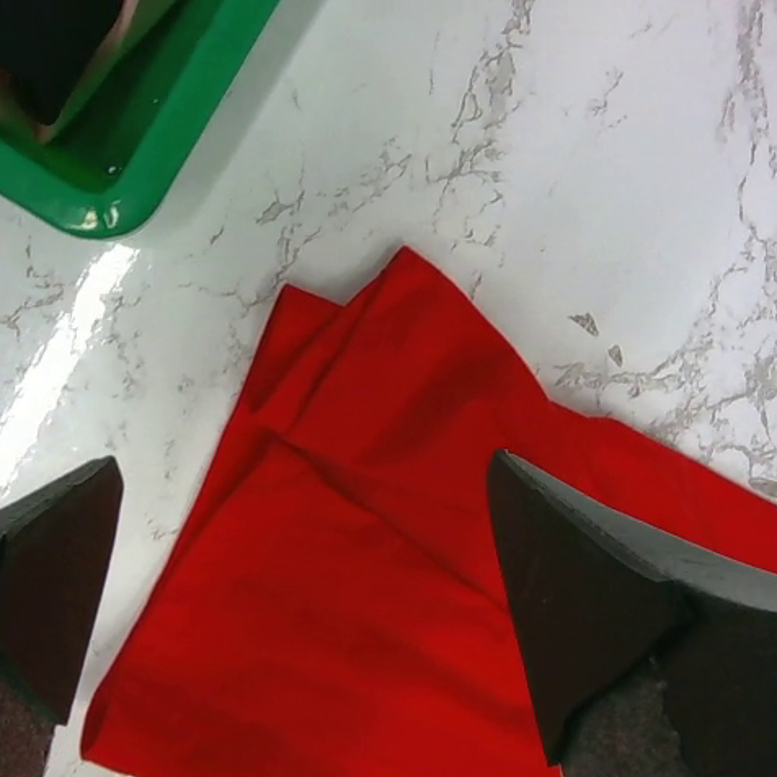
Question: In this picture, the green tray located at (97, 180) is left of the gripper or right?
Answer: left

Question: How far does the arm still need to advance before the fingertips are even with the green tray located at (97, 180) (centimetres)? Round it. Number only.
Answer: 7

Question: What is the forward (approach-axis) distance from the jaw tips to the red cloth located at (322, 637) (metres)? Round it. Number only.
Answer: 0.01

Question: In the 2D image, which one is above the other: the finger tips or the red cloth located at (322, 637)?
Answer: the finger tips

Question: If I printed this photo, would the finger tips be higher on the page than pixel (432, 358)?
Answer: no

